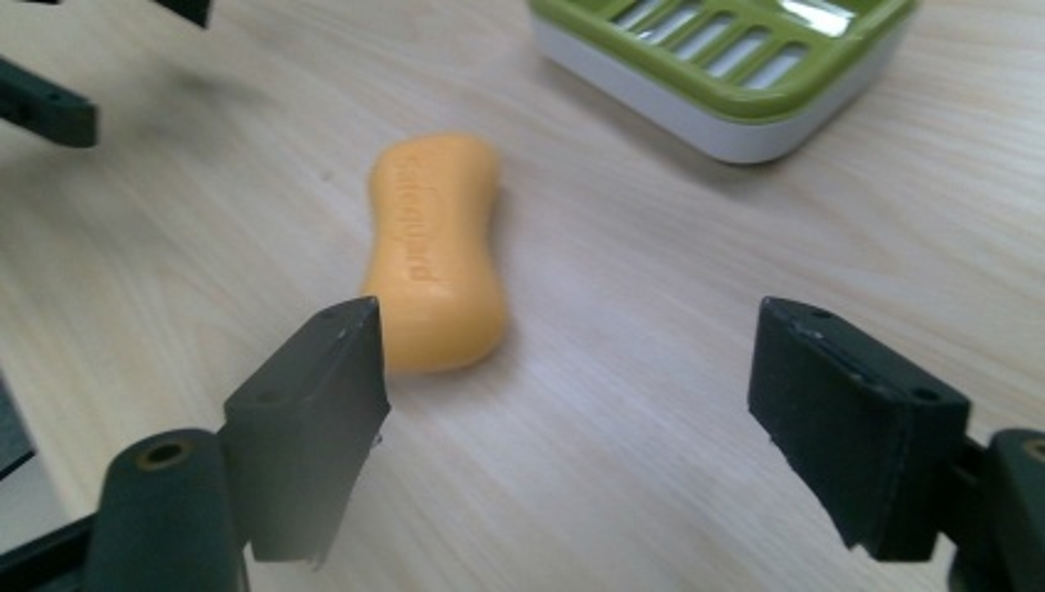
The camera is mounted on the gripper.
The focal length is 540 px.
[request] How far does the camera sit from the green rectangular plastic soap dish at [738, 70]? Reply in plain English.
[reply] 21.1 centimetres.
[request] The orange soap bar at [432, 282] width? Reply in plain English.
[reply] I'd put it at 3.7 centimetres.
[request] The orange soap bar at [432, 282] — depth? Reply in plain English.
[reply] Its depth is about 16.1 centimetres.
